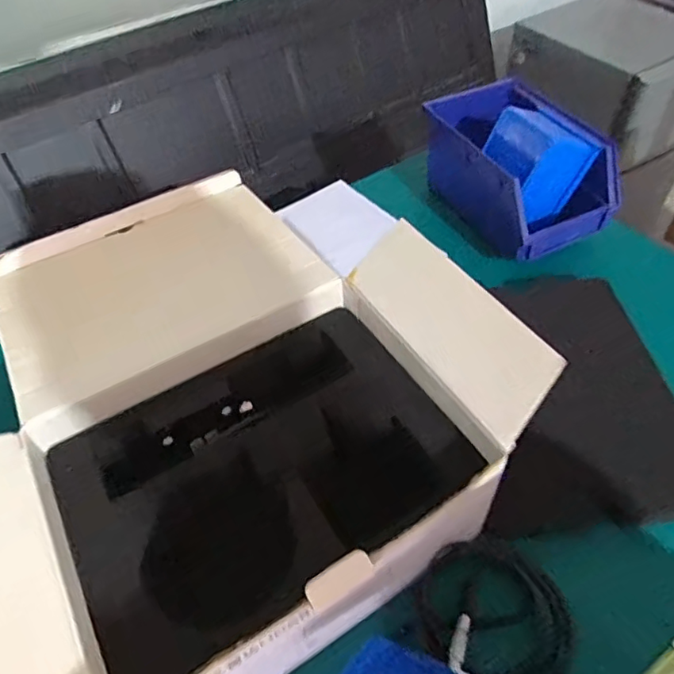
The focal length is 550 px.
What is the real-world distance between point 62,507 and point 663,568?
449 mm

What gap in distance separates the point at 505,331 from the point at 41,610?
13.06 inches

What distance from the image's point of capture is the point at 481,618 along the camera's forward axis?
16.04 inches

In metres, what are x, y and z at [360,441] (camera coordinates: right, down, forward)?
(0.018, 0.077, 0.412)

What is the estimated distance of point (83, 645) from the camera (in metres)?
0.305

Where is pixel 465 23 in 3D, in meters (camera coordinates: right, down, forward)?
(0.252, -0.617, 1.074)

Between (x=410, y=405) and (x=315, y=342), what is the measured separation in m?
0.097

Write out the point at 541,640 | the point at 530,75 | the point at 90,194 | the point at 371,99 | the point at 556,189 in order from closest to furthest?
the point at 541,640 < the point at 556,189 < the point at 90,194 < the point at 371,99 < the point at 530,75

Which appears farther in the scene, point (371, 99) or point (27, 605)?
point (371, 99)

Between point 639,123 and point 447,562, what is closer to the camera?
point 447,562

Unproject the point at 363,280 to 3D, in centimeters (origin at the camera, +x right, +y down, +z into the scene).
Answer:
(2.3, -4.8, 46.6)

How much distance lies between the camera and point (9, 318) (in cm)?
47.5

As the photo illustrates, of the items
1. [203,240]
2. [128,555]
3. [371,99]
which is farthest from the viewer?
[371,99]

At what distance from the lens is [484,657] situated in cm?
39.8

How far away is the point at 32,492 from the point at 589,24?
1375 millimetres

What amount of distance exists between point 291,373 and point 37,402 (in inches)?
7.32

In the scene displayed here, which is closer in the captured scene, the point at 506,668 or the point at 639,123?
the point at 506,668

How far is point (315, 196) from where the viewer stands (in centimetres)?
75.0

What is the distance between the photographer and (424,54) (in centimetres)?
105.7

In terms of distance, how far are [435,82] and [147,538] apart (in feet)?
3.282

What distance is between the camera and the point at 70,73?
2.538 ft

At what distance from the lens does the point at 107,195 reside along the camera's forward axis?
85.5 centimetres

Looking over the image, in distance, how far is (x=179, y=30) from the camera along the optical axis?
2.784 feet
